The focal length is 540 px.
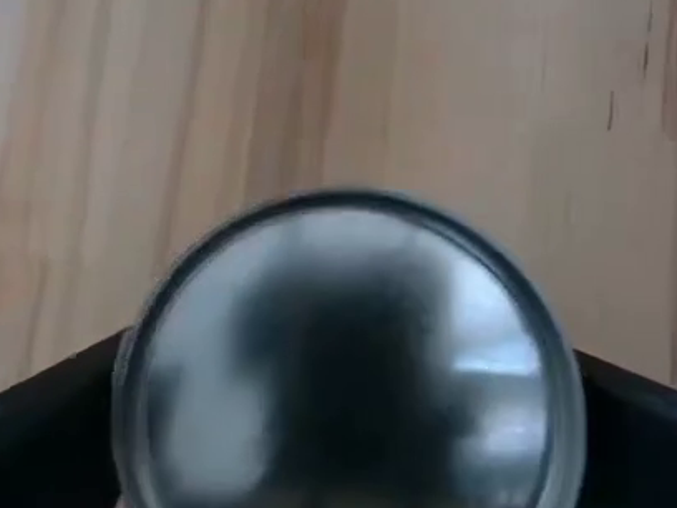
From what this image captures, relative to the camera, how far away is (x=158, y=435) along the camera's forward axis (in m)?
0.08

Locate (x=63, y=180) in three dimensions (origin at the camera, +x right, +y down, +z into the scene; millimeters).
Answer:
(-98, -26, 184)

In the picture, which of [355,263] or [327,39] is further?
[327,39]

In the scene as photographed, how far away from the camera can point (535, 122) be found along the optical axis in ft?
0.61

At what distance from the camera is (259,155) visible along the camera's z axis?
0.18 m

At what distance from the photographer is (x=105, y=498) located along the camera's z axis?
0.263 feet

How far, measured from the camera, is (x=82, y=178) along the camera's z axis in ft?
0.60

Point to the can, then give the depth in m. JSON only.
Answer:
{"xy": [349, 374], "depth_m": 0.081}

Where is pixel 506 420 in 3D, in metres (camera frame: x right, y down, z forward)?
(0.025, 0.025, 0.081)

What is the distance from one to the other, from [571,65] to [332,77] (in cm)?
8.1

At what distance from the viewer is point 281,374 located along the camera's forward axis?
8.0 centimetres

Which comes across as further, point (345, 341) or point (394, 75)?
point (394, 75)

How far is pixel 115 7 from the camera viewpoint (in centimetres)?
19.4

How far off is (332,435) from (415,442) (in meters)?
0.01

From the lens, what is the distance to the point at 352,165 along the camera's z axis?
0.18 metres

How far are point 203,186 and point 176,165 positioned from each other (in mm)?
13
